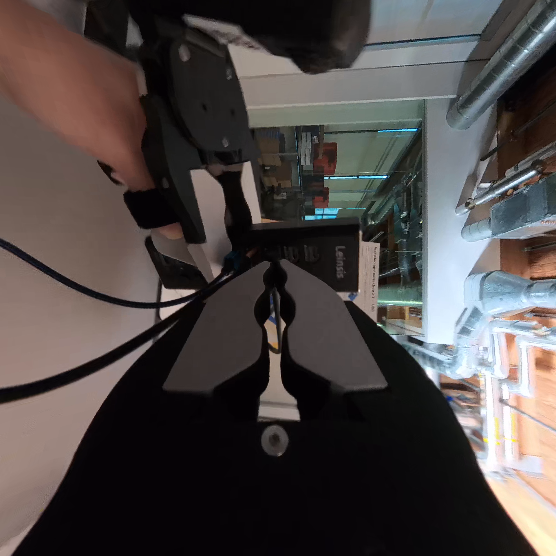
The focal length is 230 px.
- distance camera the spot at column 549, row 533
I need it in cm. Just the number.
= 174.2
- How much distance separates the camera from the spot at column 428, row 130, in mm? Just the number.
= 2817
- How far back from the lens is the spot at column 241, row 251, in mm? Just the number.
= 163
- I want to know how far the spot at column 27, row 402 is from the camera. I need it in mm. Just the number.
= 315
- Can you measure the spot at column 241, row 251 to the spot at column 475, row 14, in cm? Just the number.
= 392.2
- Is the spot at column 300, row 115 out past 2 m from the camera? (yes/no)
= yes
